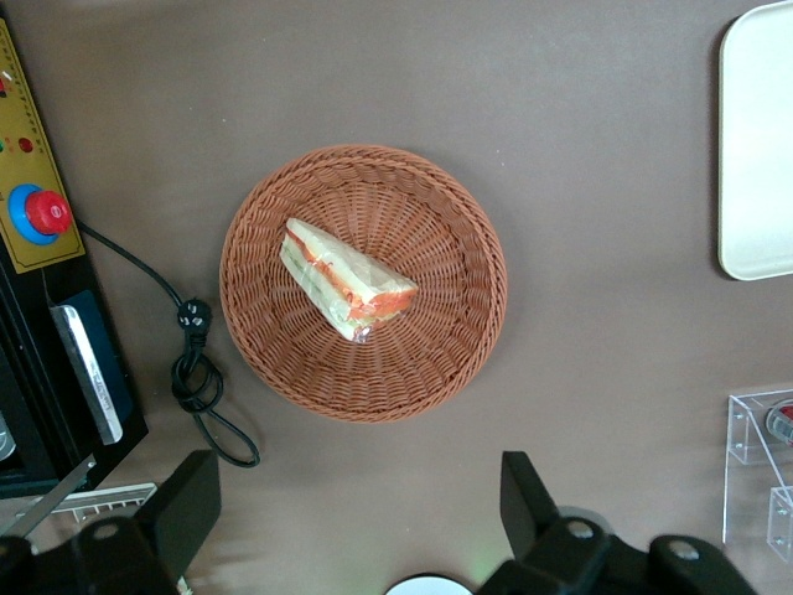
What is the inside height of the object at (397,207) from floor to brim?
~4.1 centimeters.
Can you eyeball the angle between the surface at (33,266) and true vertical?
~1°.
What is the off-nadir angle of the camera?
~16°.
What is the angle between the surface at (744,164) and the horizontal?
~2°.
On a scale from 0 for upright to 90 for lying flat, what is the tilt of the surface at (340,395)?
~36°.
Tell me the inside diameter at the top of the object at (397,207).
~27.5 centimeters.
